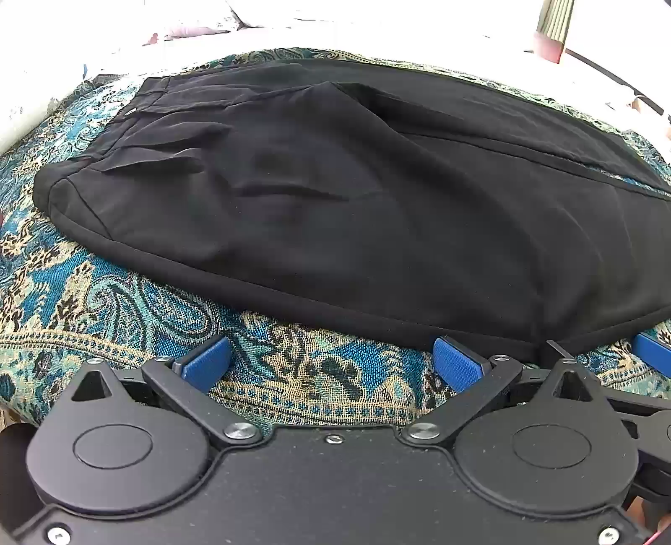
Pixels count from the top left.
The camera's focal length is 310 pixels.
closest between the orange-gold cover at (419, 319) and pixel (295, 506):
no orange-gold cover visible
pixel (364, 67) depth (from camera):
43 cm
the black pants at (356, 218) rearward offset from pixel (93, 372):
13 cm
patterned cloth in view:
yes
can (x, y):
not found
pixel (247, 200) camera depth:
20 cm
